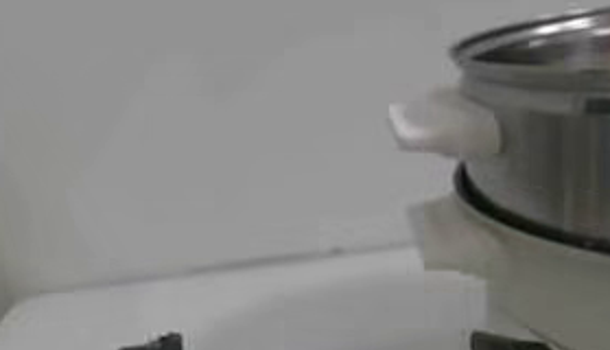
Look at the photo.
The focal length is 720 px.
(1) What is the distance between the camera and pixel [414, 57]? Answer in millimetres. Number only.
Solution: 674
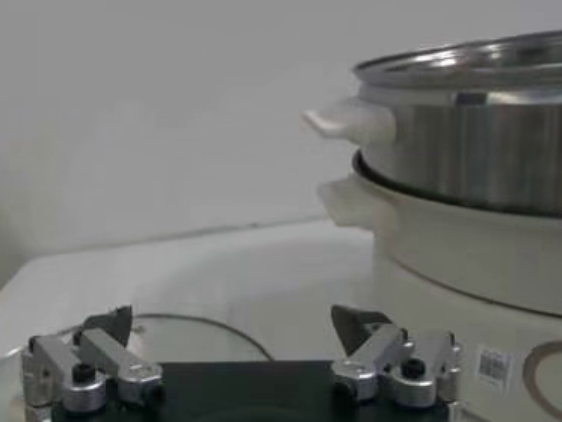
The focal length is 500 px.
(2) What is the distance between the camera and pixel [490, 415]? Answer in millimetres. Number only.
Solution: 316
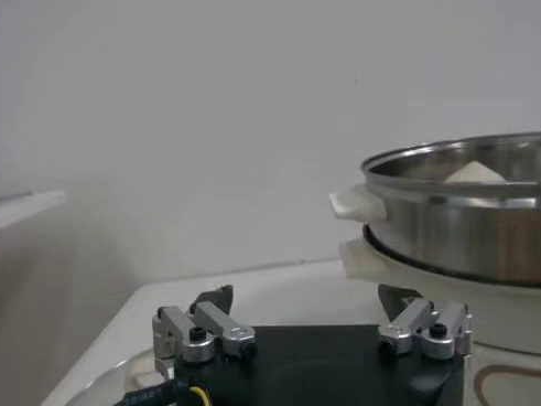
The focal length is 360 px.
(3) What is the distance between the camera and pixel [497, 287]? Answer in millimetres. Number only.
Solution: 240
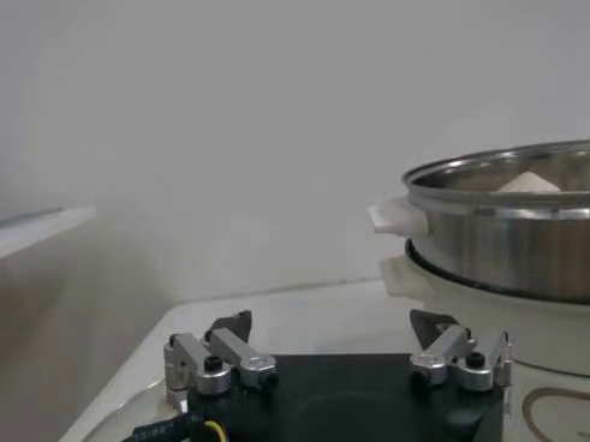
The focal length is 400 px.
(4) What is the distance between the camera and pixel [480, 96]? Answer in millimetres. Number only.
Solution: 635
